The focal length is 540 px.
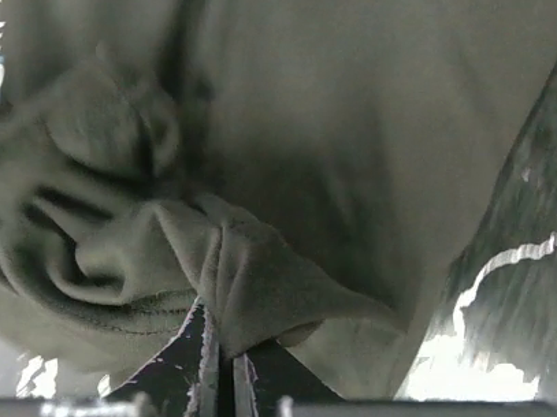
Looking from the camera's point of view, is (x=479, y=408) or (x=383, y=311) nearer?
(x=479, y=408)

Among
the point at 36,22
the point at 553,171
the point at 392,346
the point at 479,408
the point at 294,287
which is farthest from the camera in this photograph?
the point at 36,22

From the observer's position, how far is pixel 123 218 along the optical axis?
0.543 feet

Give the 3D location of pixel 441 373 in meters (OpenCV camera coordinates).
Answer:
(0.053, 0.055, 0.178)

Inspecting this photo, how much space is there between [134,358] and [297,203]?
0.076 m

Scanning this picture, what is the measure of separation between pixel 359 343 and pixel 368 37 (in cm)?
9.6

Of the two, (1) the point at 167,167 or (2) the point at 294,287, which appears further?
(1) the point at 167,167

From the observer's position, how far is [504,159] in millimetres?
161

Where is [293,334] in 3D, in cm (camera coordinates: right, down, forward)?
(0.3, 2.8, 11.9)

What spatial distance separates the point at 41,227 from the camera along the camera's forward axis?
0.168 m

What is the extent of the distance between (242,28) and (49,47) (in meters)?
0.081

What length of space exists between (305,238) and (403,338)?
0.045 metres

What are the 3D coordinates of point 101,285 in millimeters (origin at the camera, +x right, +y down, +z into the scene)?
(-56, 24, 164)

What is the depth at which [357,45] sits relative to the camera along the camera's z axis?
168 millimetres

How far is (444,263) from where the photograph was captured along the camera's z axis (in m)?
0.170

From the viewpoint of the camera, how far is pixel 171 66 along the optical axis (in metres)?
0.193

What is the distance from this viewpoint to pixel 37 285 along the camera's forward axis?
0.163 m

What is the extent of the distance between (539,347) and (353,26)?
0.112 m

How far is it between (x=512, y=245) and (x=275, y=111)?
84 millimetres

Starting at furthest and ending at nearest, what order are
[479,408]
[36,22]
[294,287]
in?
[36,22]
[294,287]
[479,408]

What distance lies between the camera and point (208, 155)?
19.3cm

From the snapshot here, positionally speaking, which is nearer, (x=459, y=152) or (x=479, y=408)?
(x=479, y=408)

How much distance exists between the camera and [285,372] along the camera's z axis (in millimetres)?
90
